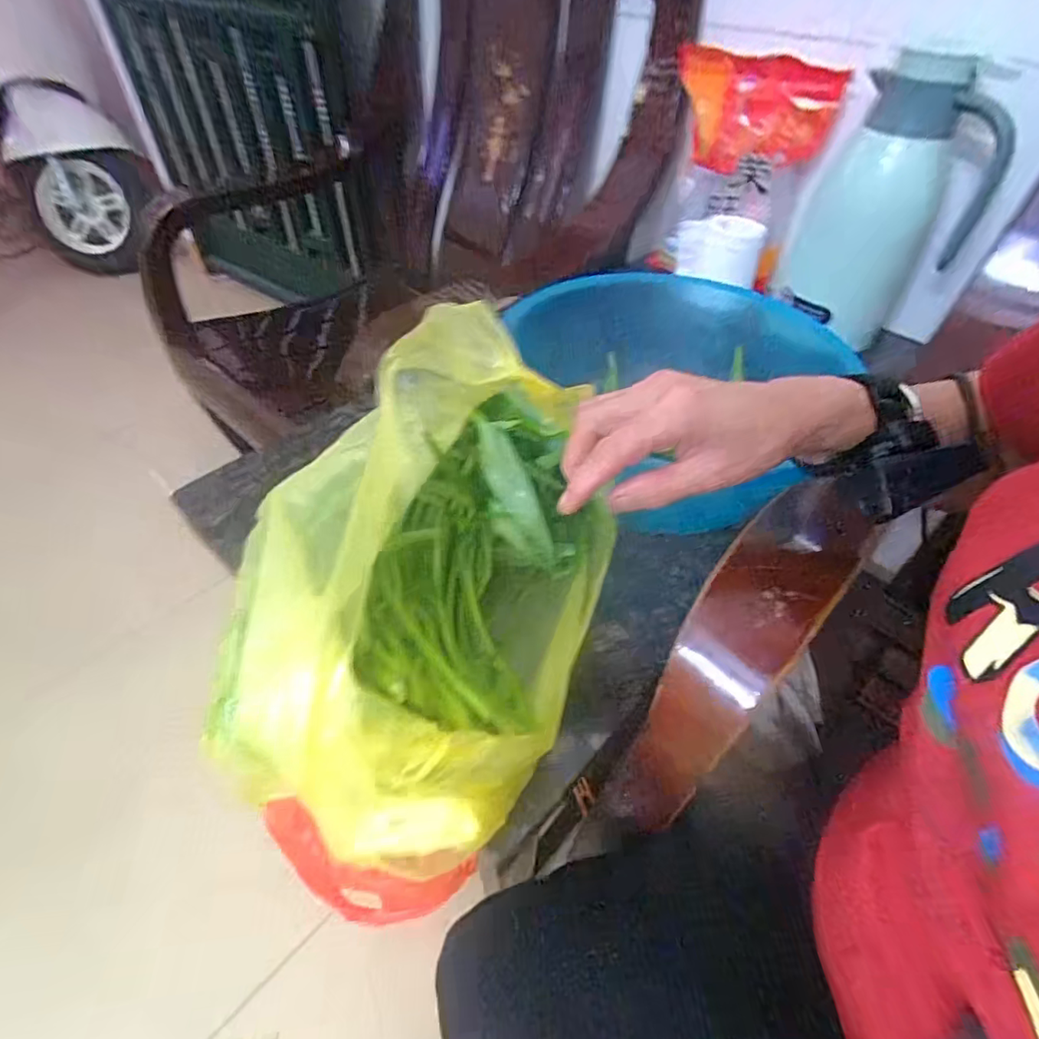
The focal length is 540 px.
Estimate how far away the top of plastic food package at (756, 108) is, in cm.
69.8
